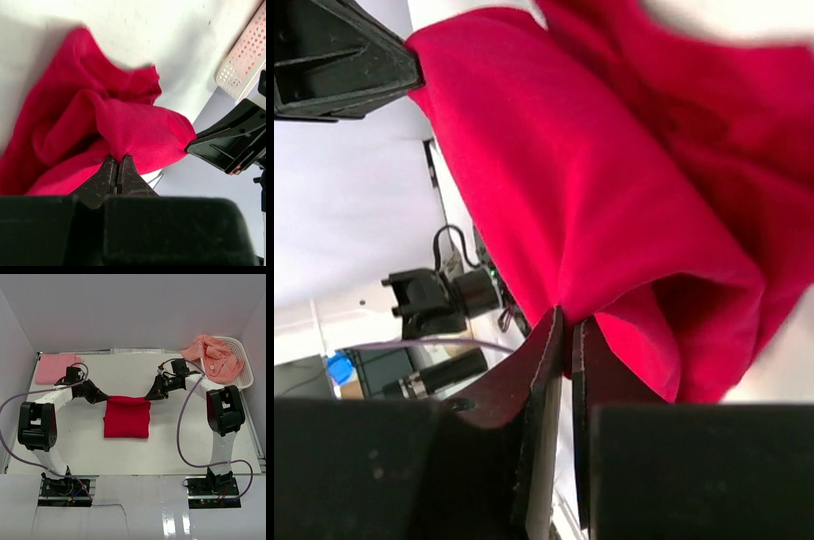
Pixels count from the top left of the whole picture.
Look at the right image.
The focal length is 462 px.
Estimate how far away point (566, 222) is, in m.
0.161
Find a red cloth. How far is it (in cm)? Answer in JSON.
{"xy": [662, 165], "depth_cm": 16.8}
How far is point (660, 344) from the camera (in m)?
0.161
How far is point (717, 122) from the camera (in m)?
0.176
